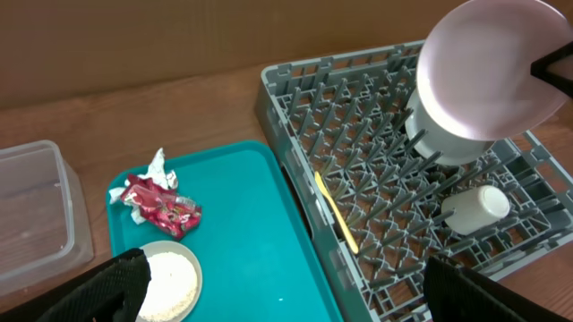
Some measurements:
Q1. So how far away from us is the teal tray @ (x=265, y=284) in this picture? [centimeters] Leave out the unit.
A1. 46.9

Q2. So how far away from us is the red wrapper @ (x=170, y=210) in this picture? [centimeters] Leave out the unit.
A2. 45.3

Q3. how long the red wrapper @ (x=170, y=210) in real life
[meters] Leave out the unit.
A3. 0.118

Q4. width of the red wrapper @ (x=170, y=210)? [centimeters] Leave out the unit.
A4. 5.6

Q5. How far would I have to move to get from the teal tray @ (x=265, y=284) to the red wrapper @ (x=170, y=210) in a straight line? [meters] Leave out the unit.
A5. 0.192

